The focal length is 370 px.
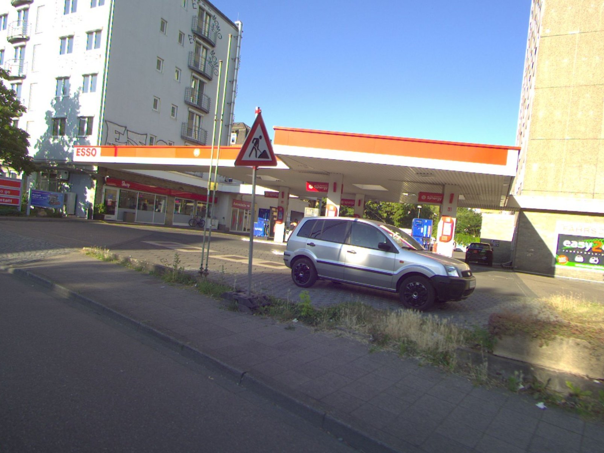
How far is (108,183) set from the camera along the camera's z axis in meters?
25.4

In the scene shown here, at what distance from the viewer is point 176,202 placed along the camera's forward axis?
3092 cm

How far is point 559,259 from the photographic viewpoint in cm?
1960

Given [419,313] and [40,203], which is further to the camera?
[40,203]

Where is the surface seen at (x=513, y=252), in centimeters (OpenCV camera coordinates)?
(1476, 176, 2541)

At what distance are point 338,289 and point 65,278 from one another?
17.9 ft

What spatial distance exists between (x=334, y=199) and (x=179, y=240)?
26.8 ft

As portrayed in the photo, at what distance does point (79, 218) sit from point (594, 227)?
3058 centimetres

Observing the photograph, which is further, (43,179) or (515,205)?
(43,179)

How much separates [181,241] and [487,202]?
1582cm

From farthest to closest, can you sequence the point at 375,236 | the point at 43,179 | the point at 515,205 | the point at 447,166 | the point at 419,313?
the point at 43,179 → the point at 515,205 → the point at 447,166 → the point at 375,236 → the point at 419,313

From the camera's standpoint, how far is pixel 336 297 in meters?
7.25

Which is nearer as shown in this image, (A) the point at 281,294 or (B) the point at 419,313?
(B) the point at 419,313

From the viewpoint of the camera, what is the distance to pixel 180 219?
31.4m

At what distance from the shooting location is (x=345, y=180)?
17.8 m

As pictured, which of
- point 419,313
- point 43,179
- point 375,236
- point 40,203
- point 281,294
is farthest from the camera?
point 43,179

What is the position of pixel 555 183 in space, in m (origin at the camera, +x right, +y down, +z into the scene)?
(13.82, -2.24, 19.86)

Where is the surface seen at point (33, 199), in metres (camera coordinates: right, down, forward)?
(-15.40, -1.48, 22.02)

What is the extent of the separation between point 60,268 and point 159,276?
2.15m

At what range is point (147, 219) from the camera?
2857cm

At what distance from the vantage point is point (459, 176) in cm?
1318

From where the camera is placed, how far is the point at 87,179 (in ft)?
83.0

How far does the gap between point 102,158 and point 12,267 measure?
1549 cm
